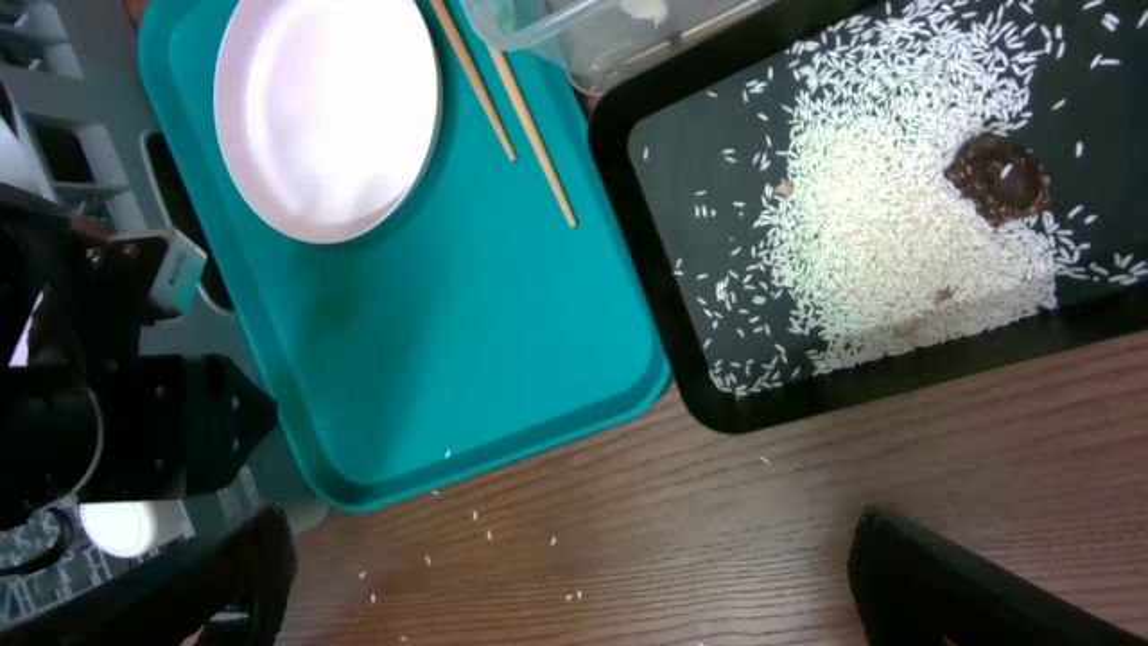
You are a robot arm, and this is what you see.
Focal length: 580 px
Input: the depth at the plate near (329,92)?
A: 127.6 centimeters
B: 71.0 centimeters
C: 22.0 centimeters
D: 39.5 centimeters
Output: D
Input: I'd like the real length of the brown food scrap near (1007,194), please.
A: 4.4 centimeters
B: 2.4 centimeters
C: 8.2 centimeters
D: 15.3 centimeters
Output: A
Input: How far are the plate near (329,92) and the brown food scrap near (1007,194) from each other?
A: 75.8 centimeters
B: 39.8 centimeters
Output: B
Input: What's the depth to the brown food scrap near (1007,194)?
A: 265.6 centimeters
B: 25.7 centimeters
C: 55.9 centimeters
D: 121.9 centimeters
Output: B
Input: Need to know the nearer one: the black tray near (1102,313) or the teal tray near (452,334).
A: the teal tray
B: the black tray
Output: B
Input: Estimate the true distance between the black tray near (1102,313) and the teal tray near (452,334).
A: 34.1 centimeters
B: 68.9 centimeters
Output: A
